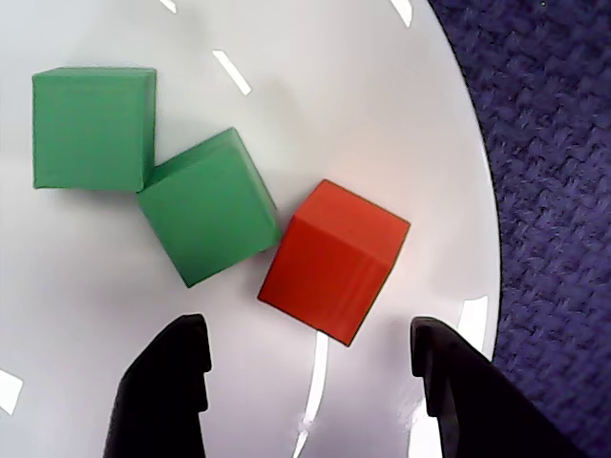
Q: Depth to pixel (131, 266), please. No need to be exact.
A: 122 millimetres
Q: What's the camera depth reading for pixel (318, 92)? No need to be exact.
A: 113 millimetres
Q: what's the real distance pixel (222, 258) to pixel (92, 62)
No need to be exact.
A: 56 millimetres
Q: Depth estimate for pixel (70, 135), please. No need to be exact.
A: 95 millimetres
